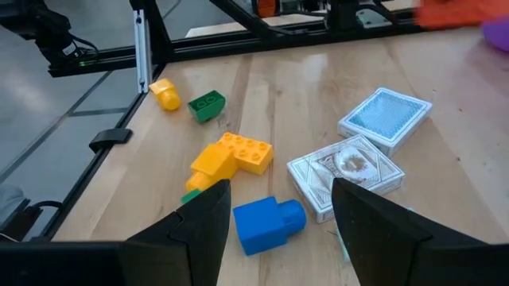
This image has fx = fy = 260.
With one ping from a sonar on the camera, would it pick up the echo off the blue brick seen at column 269, row 221 before the one off the green brick seen at column 205, row 106? -> yes
If the photo is trimmed a little at a time from the top, which of the blue brick seen at column 269, row 221 or the yellow brick seen at column 253, row 152 gets cut off first? -> the yellow brick
Suppose the green brick seen at column 205, row 106 were placed in the blue brick seen at column 269, row 221's spot. Would it appear smaller in the camera image than it does now? -> no
If I slice the image with a vertical cut through the gripper, which piece, left or right, would contain the green brick seen at column 205, row 106? -> left
